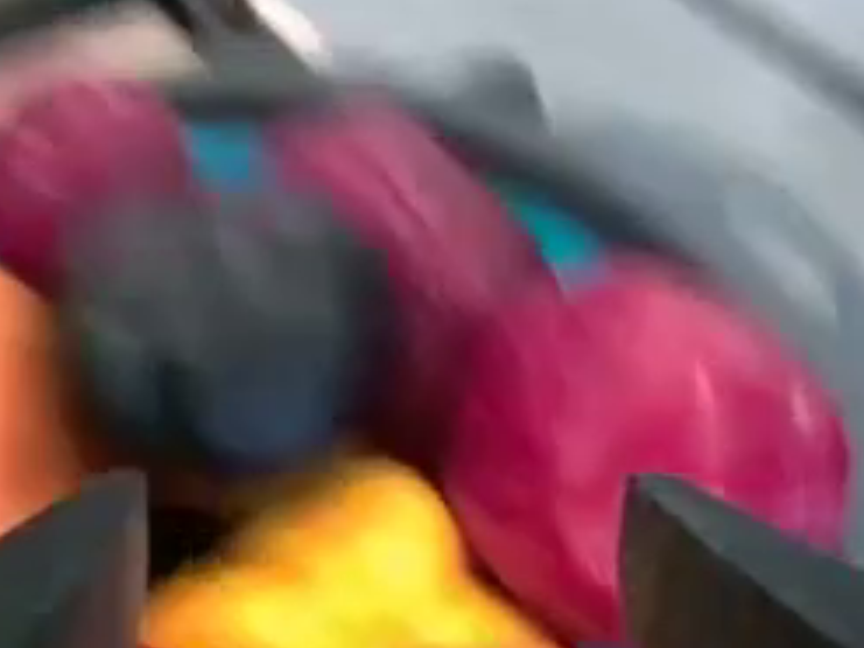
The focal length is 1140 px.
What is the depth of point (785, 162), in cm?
166.4
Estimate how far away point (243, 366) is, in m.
0.159
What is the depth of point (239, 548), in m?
0.176
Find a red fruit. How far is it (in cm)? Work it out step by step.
Pixel: (631, 383)
Endpoints: (460, 516), (804, 368)
Span in pixels = sqrt((804 - 460)^2 + (516 - 368)^2) = 374 px
Real span: about 5.3 cm
Depth = focal length * real span / span in pixels = 1140 * 5.3 / 374 = 16.2 cm
